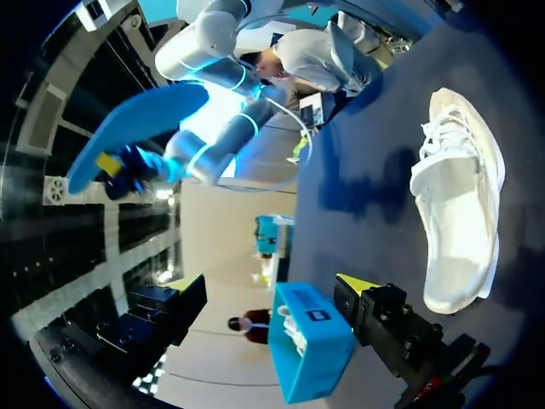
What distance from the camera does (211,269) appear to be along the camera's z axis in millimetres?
2450

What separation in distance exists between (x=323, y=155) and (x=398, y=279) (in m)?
0.542

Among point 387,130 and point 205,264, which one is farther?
point 205,264

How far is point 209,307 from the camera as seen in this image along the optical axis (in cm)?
218.4

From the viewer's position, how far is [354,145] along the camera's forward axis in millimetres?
456

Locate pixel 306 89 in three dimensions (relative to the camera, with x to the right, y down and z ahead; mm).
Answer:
(318, -1049, 1323)

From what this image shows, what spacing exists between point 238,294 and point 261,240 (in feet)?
4.349

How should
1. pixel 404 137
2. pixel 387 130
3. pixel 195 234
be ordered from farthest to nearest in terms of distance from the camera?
1. pixel 195 234
2. pixel 387 130
3. pixel 404 137

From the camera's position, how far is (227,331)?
6.359 ft

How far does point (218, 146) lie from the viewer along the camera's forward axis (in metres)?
0.443

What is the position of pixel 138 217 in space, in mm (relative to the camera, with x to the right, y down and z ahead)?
(-3598, 247, 3927)

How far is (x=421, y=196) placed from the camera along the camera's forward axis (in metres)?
0.134

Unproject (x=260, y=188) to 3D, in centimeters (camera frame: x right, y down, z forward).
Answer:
(-13.8, -25.1, 227.5)

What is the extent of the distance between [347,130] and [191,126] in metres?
1.647

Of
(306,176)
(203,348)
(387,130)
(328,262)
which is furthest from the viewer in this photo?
(203,348)

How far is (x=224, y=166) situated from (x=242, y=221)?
1943 mm

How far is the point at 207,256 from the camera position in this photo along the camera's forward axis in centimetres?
239.6

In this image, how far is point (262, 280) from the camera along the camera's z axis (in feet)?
6.134

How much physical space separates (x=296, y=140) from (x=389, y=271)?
204.7cm

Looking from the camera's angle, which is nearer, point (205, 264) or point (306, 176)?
point (306, 176)

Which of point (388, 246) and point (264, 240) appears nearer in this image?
point (388, 246)

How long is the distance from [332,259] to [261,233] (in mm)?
1202

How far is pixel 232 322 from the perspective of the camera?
1.792 metres
